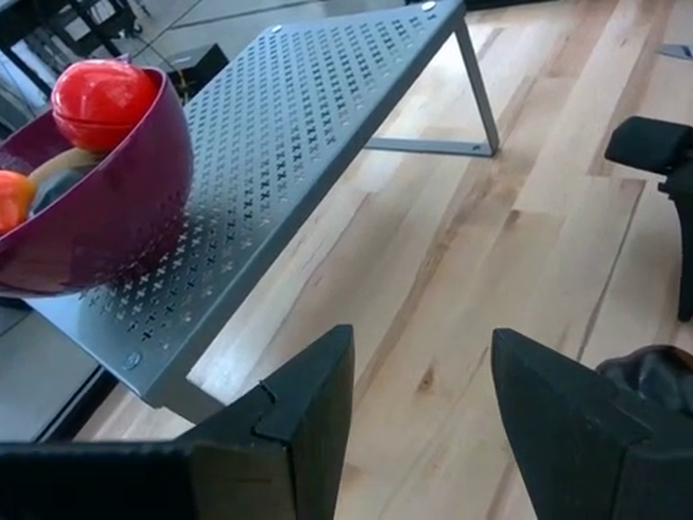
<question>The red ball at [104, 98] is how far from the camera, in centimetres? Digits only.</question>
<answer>25.1</answer>
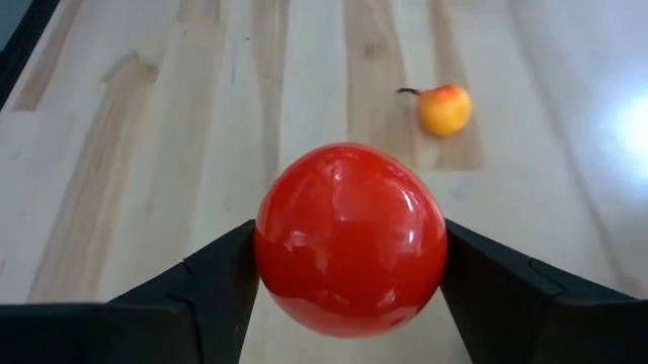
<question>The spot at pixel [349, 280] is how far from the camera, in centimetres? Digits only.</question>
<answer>7.7</answer>
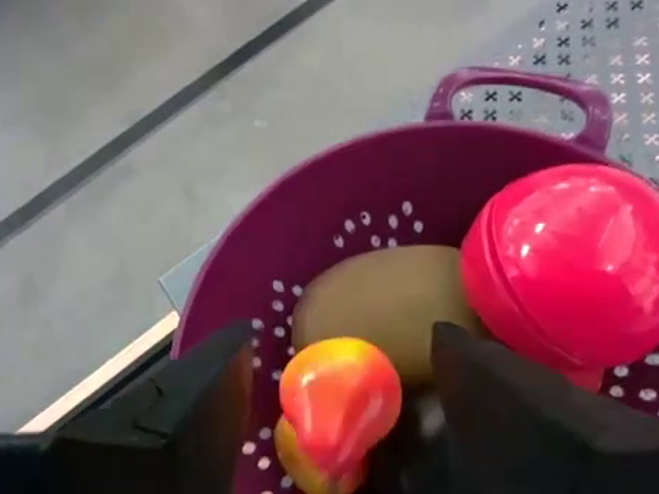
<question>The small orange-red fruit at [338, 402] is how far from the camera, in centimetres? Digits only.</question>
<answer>11.2</answer>
